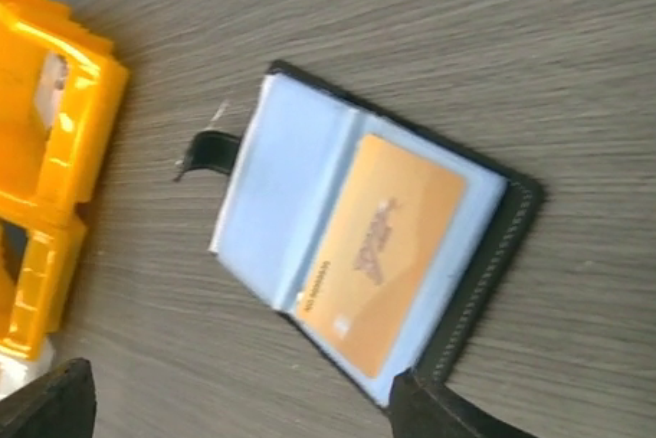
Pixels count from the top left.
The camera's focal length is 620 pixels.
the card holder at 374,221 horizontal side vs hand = right
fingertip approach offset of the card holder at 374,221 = 0.10m
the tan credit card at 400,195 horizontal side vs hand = right
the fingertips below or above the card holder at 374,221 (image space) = below
